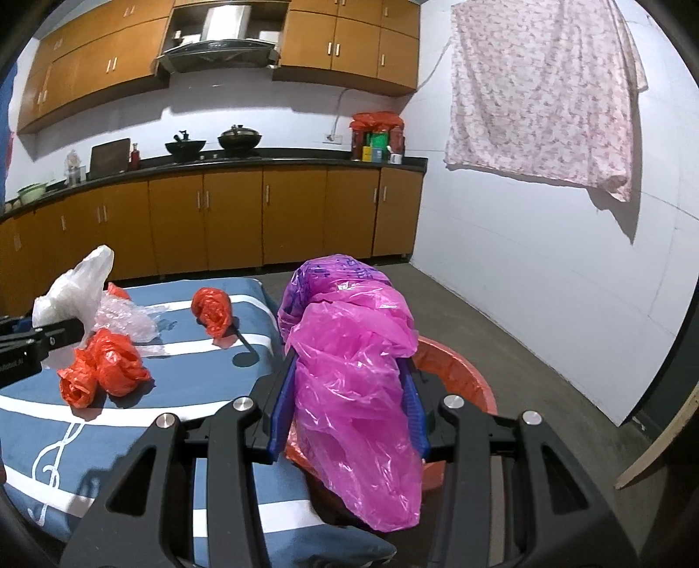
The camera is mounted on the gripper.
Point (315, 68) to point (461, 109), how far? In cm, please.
105 cm
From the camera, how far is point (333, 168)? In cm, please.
164 cm
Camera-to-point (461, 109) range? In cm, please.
137 cm
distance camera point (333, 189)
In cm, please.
171 cm
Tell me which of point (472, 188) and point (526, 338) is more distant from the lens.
point (472, 188)
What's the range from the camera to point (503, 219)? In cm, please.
128 cm
